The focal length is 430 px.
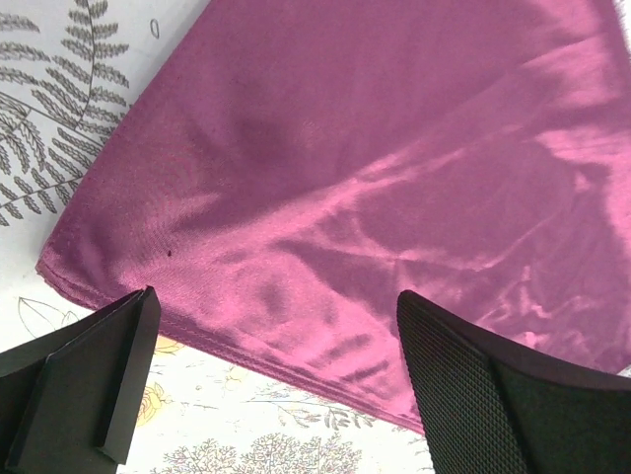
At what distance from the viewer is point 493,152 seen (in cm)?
22.6

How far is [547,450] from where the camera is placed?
67 mm

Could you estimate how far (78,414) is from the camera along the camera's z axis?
0.086 metres

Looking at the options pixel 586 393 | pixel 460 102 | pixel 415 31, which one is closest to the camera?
pixel 586 393

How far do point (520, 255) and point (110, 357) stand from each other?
25.3cm

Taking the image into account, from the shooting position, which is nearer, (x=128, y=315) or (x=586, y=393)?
(x=586, y=393)

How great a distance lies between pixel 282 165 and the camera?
16.8 centimetres

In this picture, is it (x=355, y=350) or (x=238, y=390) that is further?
(x=355, y=350)

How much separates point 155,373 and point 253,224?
0.267ft

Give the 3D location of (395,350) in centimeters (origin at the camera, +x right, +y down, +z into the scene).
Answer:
(4.7, 6.7, 25.7)

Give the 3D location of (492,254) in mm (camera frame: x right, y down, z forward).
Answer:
(106, 10, 264)

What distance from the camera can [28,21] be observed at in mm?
113

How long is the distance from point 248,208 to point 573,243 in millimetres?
244

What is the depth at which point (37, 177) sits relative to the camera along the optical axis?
130mm

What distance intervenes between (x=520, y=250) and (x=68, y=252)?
9.95 inches

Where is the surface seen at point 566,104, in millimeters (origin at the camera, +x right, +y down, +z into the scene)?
(132, -70, 235)

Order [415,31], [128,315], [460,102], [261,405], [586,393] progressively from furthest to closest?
[261,405]
[460,102]
[415,31]
[128,315]
[586,393]

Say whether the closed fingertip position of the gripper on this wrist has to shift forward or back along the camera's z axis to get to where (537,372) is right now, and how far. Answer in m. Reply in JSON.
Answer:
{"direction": "back", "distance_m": 0.072}

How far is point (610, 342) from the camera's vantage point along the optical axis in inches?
16.19

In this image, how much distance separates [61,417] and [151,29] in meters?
0.112

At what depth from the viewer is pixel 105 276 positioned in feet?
0.498

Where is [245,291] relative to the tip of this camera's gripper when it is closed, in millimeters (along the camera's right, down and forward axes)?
(-17, 4, 38)

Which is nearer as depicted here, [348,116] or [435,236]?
[348,116]

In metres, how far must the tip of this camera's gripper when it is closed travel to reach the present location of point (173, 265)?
0.045

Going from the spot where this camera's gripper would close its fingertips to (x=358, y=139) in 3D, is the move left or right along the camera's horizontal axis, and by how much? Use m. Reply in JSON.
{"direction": "right", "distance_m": 0.032}

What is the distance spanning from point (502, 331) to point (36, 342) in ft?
0.971

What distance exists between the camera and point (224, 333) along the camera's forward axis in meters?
0.190
